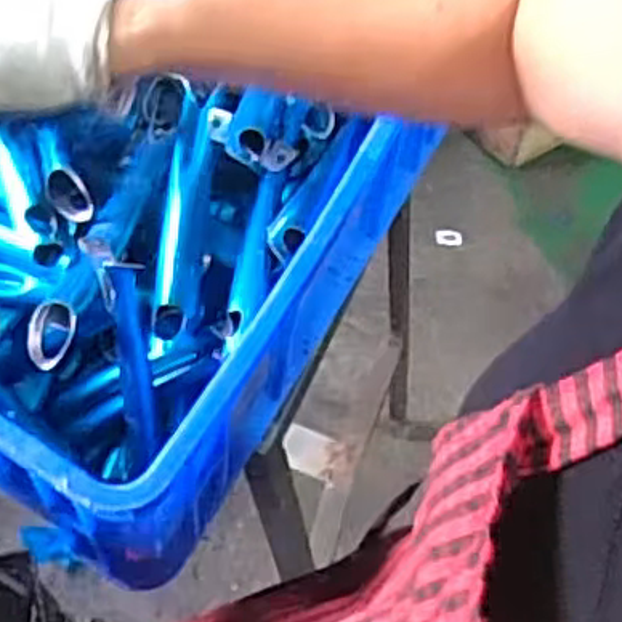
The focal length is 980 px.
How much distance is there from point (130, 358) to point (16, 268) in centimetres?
10.5

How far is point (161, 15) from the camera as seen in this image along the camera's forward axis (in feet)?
1.32

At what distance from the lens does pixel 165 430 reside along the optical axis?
2.143ft

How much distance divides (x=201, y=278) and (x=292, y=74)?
239 millimetres

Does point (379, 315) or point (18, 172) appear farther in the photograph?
point (379, 315)

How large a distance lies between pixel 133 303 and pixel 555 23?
316mm

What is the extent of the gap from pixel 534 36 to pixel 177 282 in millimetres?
302

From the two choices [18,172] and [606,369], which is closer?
[606,369]

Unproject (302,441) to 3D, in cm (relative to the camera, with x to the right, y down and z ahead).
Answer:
(-1.1, 14.2, 109.8)

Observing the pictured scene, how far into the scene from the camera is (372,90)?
433mm

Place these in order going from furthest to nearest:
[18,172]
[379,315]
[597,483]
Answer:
[379,315]
[18,172]
[597,483]

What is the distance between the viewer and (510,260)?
1.58 meters

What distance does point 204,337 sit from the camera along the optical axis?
2.035 feet

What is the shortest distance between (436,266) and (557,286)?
0.20m

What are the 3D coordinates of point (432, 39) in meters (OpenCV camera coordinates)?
(0.052, -0.116, 0.409)

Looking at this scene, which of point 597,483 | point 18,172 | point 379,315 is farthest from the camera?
point 379,315

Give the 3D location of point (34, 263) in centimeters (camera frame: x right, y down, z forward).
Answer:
(-18.3, -3.2, 63.7)

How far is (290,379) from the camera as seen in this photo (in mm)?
746

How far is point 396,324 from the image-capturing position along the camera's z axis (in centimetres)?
117.6

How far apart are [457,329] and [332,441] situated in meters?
0.52

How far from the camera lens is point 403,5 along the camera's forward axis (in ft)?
1.33

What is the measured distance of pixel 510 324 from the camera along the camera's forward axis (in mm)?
1569

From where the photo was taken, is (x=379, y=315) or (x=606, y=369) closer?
(x=606, y=369)
